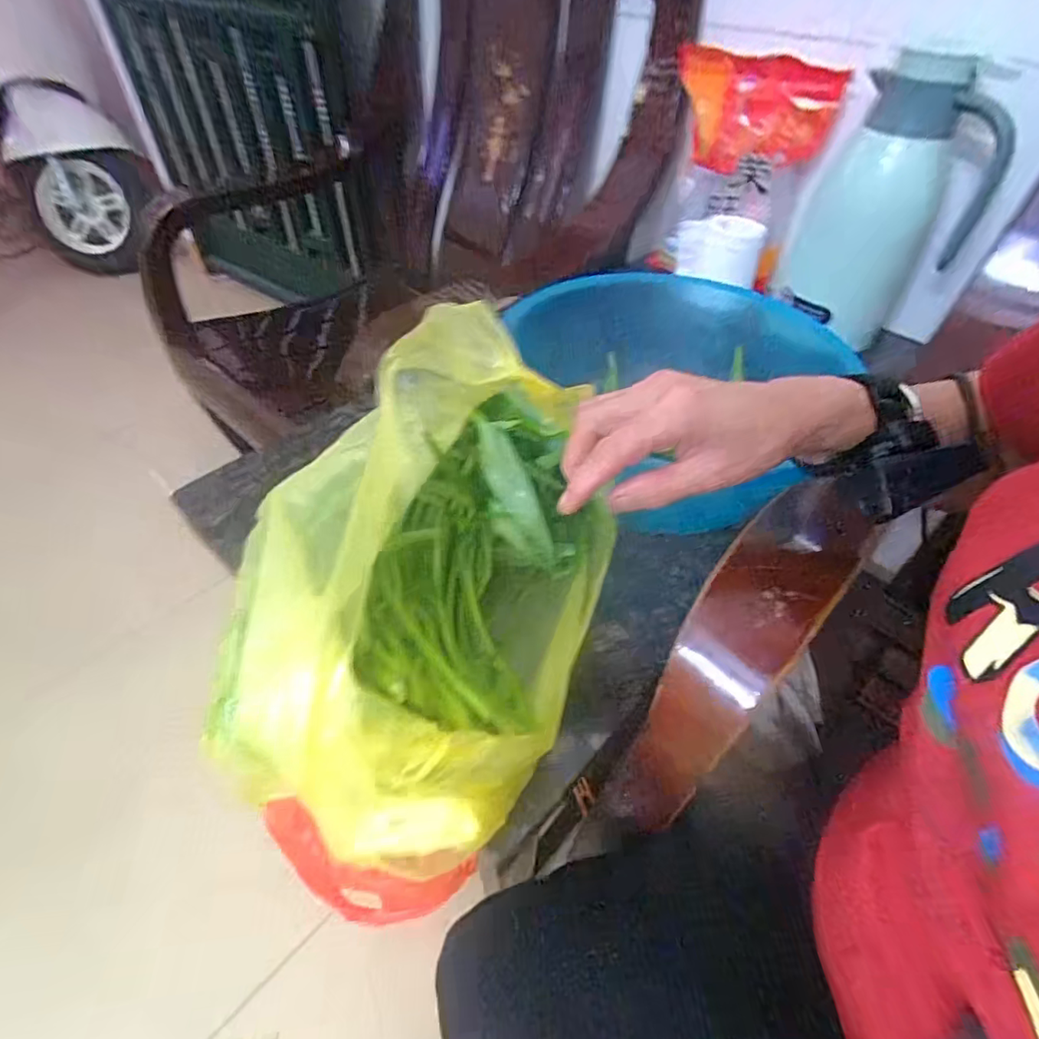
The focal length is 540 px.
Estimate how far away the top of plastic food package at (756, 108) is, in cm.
69.8
